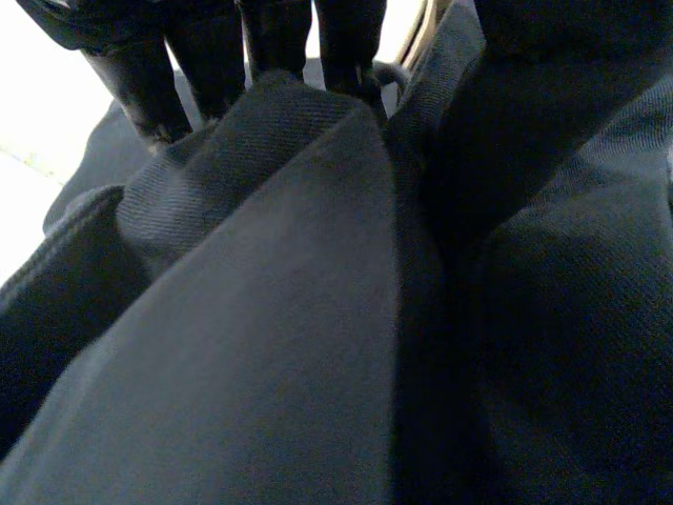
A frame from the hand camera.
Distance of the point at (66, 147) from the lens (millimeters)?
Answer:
420 mm
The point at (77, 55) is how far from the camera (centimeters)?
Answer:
40.7 cm
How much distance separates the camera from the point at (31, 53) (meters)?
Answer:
0.397 m
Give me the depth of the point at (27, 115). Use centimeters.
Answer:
40.7 cm
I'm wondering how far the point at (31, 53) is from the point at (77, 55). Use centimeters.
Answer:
4.0 cm
